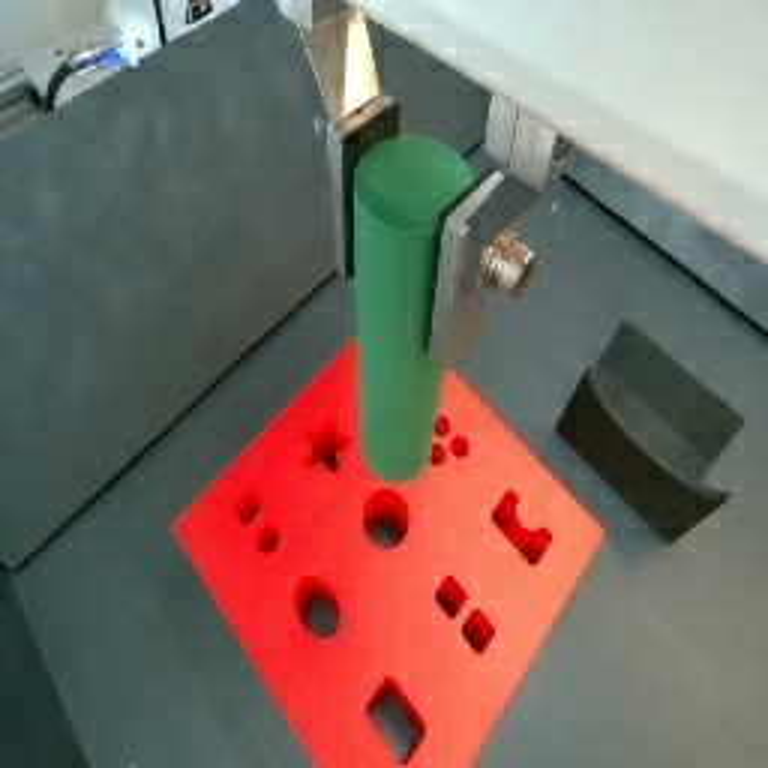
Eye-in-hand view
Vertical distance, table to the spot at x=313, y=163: 6.9 cm.
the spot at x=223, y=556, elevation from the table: 4.9 cm.
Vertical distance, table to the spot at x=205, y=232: 7.5 cm.
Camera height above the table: 38.6 cm.
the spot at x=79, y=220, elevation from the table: 12.0 cm.
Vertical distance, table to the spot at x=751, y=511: 0.0 cm.
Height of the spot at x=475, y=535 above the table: 4.9 cm.
